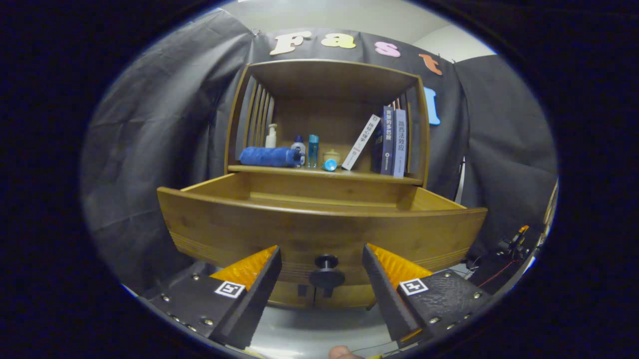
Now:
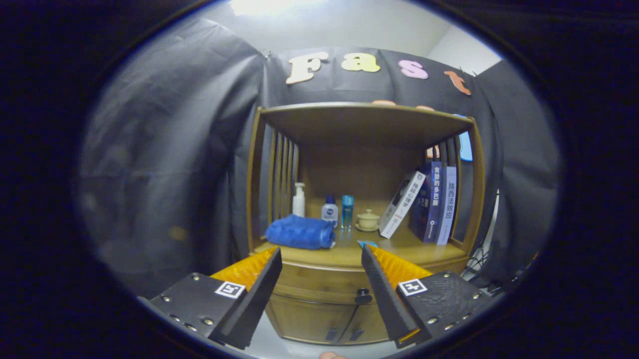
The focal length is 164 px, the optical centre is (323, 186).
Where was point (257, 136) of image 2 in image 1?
[242, 84]
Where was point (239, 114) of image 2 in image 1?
[224, 78]
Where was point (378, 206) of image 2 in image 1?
[341, 148]
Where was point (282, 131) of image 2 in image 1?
[263, 83]
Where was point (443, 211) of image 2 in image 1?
[395, 144]
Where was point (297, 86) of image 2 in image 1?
[279, 56]
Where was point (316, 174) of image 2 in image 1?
[288, 121]
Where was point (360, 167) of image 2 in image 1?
[326, 117]
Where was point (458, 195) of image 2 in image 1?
[409, 134]
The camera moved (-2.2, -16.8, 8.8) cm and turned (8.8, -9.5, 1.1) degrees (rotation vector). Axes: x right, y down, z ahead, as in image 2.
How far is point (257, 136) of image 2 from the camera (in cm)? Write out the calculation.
In image 1: (242, 84)
Lens distortion: too large to triangulate
Depth ≈ 34.2 cm
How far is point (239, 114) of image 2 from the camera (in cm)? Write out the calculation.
In image 1: (224, 78)
Lens distortion: too large to triangulate
Depth ≈ 67.4 cm
